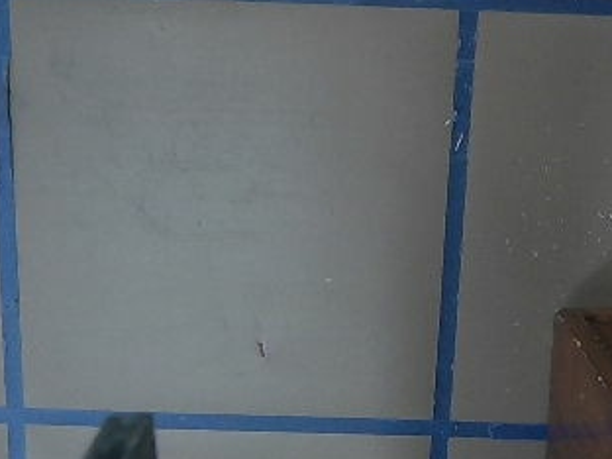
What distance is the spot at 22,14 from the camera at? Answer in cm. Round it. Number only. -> 47
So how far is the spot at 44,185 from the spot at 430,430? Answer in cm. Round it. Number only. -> 25
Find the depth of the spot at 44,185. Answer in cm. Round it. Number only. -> 49
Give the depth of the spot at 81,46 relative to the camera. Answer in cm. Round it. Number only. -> 47
